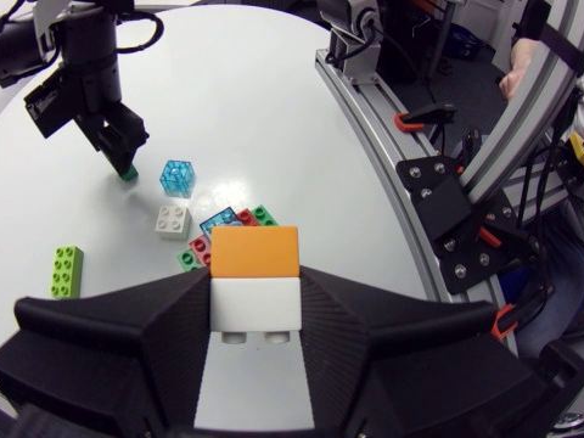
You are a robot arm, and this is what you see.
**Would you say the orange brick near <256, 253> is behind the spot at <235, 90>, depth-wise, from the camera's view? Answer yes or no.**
no

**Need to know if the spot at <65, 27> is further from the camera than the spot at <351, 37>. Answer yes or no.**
no

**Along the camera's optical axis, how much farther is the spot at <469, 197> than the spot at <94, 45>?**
The gap is 6.2 cm.

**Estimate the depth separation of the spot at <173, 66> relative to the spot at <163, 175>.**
My estimate is 15.1 cm.

